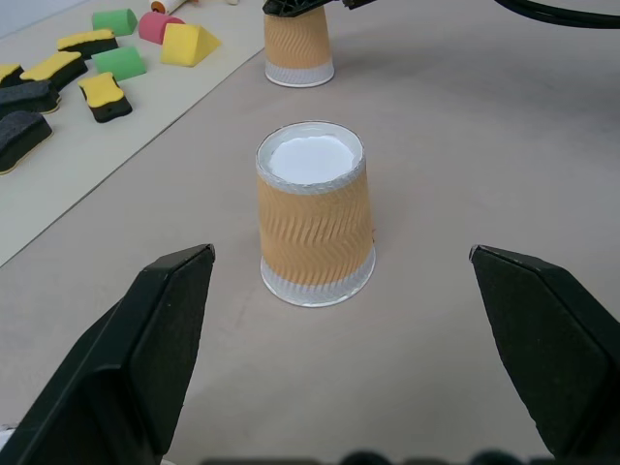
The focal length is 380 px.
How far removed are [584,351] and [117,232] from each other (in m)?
0.28

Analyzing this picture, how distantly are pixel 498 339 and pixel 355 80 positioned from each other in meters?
0.35

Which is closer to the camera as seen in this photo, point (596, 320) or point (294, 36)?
point (596, 320)

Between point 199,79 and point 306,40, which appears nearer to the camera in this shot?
point 306,40

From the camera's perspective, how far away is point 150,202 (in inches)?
11.47

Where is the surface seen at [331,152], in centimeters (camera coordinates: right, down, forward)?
(1.0, -3.9, 18.4)

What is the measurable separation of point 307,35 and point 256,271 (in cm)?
24.6

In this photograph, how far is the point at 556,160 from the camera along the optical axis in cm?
29.2

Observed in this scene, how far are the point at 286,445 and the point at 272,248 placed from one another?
3.70 inches

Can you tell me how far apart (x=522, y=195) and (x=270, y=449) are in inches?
9.11

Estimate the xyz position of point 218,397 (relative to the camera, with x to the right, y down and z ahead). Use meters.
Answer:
(-0.046, 0.081, 0.189)

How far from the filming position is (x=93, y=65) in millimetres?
459

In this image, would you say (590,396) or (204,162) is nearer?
(590,396)

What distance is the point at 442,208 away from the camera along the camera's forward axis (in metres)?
0.27

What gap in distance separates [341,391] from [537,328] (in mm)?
128

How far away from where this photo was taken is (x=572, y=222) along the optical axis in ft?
0.82

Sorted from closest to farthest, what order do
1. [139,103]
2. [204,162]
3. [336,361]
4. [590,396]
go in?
[590,396]
[336,361]
[204,162]
[139,103]

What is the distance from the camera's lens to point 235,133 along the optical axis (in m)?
0.35

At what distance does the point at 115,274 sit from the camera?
24.7cm

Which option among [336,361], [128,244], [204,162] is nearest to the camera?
[336,361]

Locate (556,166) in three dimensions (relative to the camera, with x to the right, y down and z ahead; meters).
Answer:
(0.187, -0.052, 0.288)

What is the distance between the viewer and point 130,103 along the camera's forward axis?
1.306ft

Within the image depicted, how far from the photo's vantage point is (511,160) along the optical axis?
0.30 metres
